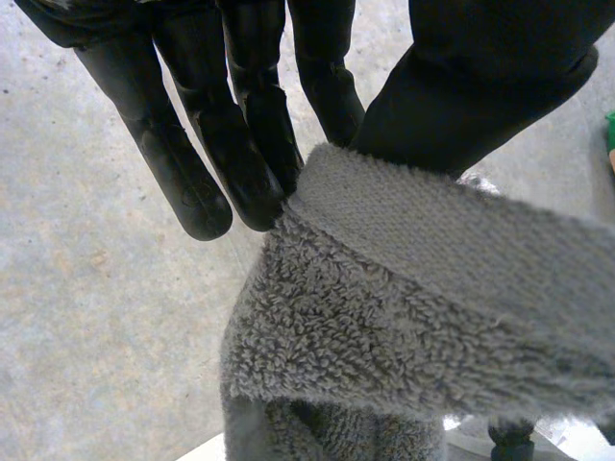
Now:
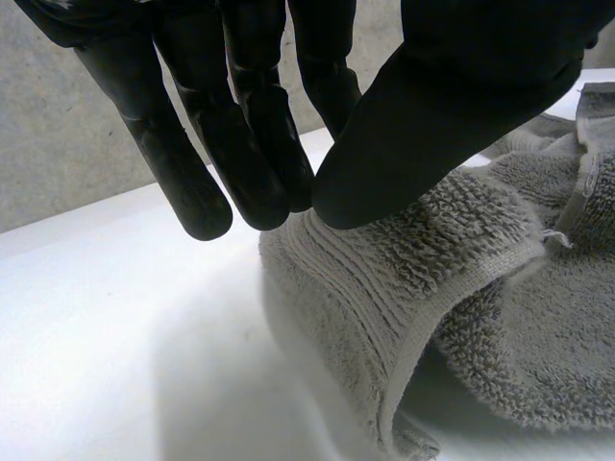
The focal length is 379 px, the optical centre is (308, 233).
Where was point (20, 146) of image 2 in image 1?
[116, 423]
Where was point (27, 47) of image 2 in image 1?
[127, 344]
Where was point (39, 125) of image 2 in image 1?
[132, 402]
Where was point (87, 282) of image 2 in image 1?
out of view
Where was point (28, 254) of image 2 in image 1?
out of view
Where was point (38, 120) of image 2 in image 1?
[132, 398]
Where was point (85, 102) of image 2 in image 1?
[167, 375]
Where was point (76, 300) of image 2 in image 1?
out of view
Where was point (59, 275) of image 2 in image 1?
out of view
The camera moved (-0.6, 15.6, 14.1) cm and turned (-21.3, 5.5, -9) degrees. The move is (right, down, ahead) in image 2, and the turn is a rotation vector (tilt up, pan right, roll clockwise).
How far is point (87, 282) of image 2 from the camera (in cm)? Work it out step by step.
In image 1: out of view, so can't triangulate
Depth: about 37.1 cm
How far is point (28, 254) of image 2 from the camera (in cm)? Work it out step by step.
In image 1: out of view, so can't triangulate
Depth: about 48.4 cm
